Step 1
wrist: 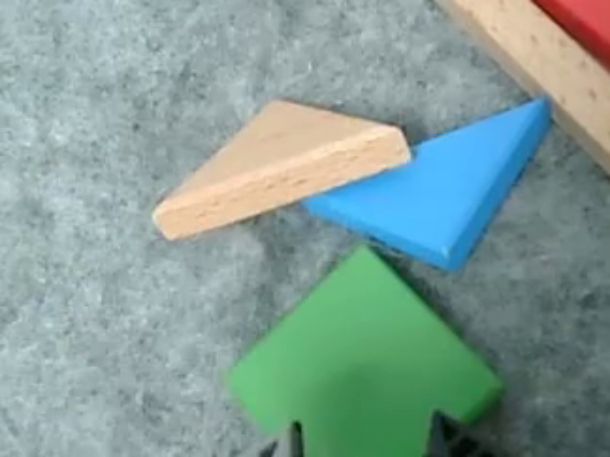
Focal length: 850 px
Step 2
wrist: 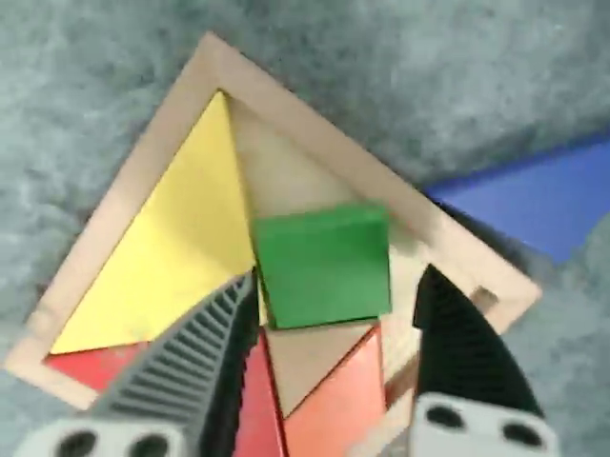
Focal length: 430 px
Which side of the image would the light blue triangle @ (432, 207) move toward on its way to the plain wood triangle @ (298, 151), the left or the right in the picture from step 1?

left

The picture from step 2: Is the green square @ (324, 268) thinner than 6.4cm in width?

yes

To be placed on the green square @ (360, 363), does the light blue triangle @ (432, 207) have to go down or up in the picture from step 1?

down

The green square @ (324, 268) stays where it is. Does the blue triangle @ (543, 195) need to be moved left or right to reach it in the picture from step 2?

left

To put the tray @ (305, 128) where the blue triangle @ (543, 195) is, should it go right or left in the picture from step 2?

right

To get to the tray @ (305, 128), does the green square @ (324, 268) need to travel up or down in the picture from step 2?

up

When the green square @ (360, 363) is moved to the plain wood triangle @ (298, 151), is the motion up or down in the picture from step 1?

up

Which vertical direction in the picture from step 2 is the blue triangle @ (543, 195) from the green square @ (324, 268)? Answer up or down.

up

